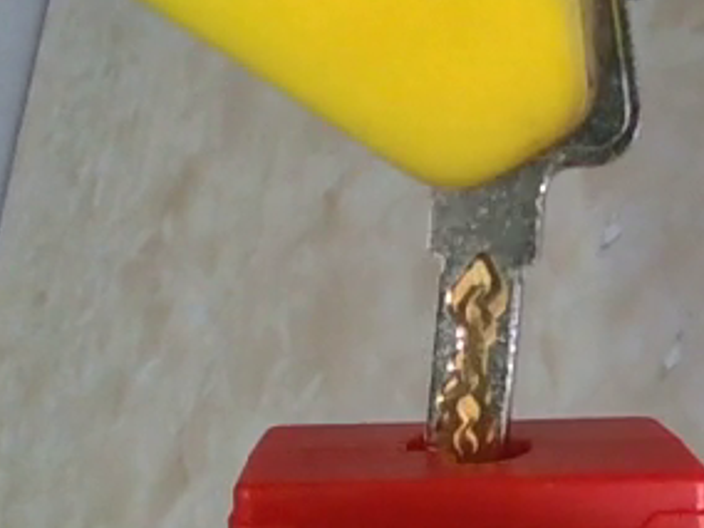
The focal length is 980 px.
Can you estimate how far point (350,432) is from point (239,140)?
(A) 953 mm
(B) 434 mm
B
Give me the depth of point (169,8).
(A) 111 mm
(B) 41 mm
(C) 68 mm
C
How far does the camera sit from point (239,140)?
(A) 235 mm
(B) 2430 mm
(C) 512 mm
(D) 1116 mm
C
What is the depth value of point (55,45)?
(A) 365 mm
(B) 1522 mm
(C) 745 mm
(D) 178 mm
C
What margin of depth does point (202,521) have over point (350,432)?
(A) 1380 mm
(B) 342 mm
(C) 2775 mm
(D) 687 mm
B
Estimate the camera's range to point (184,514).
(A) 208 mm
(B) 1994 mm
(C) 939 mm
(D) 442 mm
D
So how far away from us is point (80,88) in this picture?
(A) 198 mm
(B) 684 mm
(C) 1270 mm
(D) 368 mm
B
